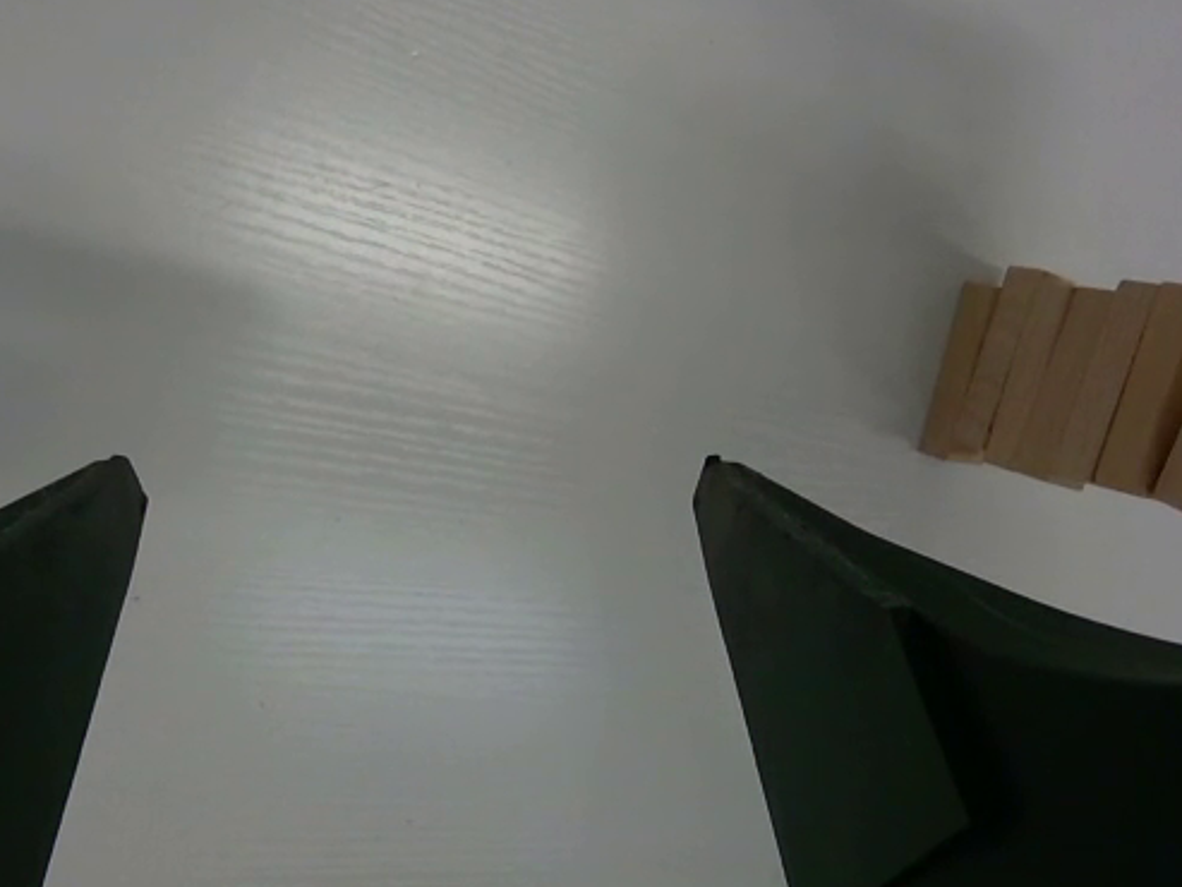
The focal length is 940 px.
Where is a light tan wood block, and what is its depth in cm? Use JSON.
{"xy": [1051, 298], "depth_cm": 35.7}
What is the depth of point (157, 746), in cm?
28.8
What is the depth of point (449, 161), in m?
0.287
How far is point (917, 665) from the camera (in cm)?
8.1
